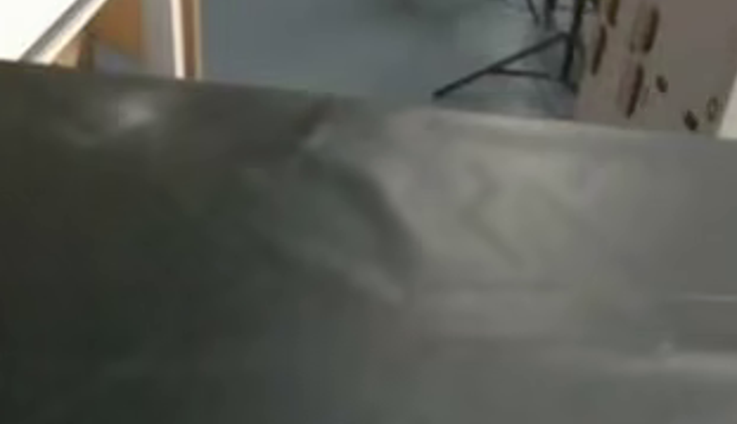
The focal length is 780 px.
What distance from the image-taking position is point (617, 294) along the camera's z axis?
1.051ft

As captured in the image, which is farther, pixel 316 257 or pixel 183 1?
pixel 183 1

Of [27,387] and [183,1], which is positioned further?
[183,1]

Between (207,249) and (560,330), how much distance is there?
146 mm

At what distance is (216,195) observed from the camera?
0.36 metres

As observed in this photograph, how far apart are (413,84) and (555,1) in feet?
3.27

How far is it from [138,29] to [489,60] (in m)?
1.13

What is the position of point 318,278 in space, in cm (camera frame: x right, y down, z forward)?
(-2.0, 2.7, 31.5)

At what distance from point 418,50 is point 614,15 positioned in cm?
104.4

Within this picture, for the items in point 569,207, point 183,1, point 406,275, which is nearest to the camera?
point 406,275

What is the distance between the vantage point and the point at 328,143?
0.41 m

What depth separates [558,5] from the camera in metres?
3.18

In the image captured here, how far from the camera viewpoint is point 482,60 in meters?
2.63

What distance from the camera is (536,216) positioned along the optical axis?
14.33 inches

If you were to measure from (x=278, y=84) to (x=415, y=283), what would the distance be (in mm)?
2098

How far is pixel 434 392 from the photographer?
0.27m

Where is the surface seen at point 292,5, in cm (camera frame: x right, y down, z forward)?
(-26.4, -72.6, 291.2)

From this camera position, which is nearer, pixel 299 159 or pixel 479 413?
pixel 479 413

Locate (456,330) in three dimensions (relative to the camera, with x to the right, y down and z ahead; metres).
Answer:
(0.034, 0.046, 0.294)

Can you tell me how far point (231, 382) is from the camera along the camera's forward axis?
264 millimetres

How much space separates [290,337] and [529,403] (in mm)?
90

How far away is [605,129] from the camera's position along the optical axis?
0.45 meters

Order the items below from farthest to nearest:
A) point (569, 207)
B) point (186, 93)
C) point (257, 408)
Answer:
1. point (186, 93)
2. point (569, 207)
3. point (257, 408)
